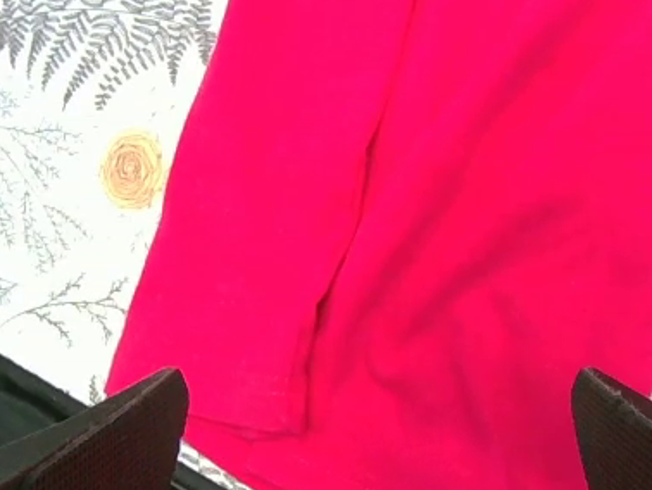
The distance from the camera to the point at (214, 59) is 310 mm.
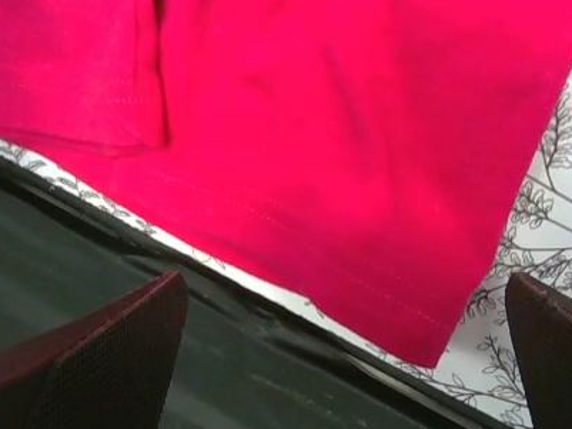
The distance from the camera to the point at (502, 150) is 154 mm.
